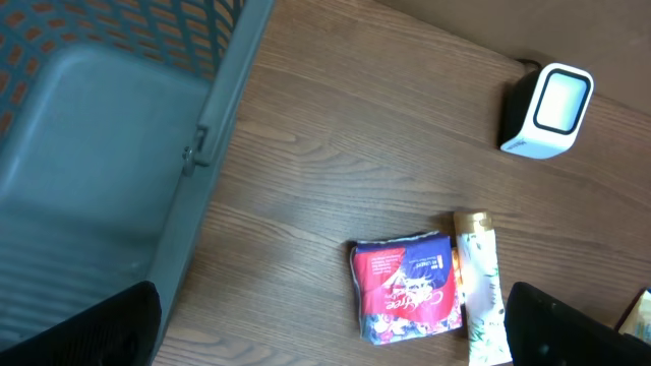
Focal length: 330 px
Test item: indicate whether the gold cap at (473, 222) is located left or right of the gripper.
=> Right
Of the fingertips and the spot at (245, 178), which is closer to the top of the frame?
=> The spot at (245, 178)
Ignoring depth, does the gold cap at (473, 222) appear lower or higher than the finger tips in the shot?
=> Higher
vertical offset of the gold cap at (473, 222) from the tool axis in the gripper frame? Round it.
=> 17 cm down
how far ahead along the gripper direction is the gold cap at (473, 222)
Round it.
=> 30 cm
